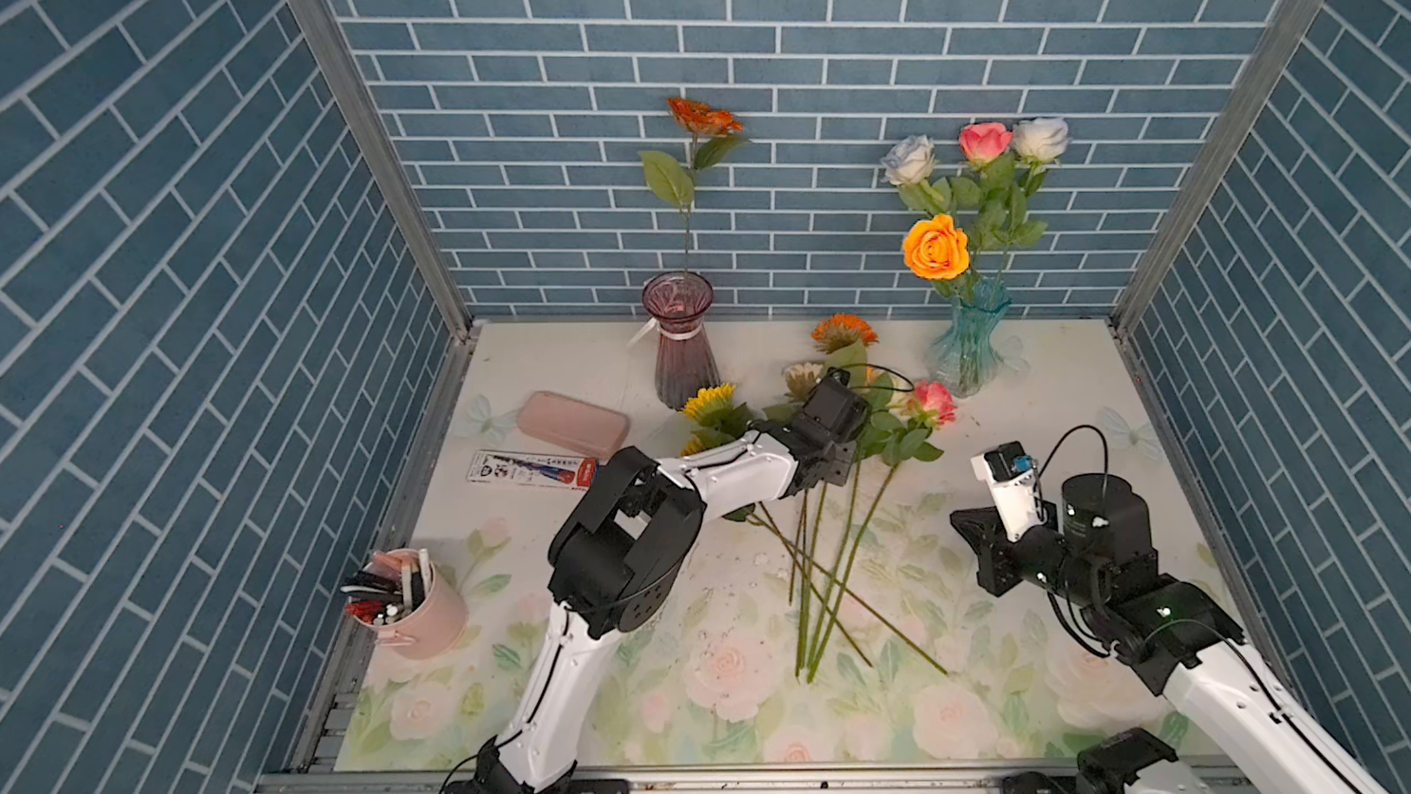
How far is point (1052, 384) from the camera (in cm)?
116.3
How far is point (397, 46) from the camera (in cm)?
89.8
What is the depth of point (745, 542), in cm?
96.6
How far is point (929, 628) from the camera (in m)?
0.89
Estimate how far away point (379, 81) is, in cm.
93.4
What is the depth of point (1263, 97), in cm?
93.2
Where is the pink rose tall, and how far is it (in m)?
(993, 198), 0.970 m
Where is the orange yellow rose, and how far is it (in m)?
(934, 248), 0.827 m
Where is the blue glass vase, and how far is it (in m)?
(965, 357), 1.083 m
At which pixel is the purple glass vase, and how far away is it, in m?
(680, 299), 1.011 m
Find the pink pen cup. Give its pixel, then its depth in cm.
(411, 603), 82.3 cm
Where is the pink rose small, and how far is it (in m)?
(933, 405), 1.072 m
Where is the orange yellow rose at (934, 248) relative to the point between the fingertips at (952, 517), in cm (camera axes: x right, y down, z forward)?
-1.3, -31.2, 3.2
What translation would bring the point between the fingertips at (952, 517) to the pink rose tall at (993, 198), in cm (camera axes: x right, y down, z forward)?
10.4, -40.8, 17.5
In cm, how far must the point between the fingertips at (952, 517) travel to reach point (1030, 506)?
12.0
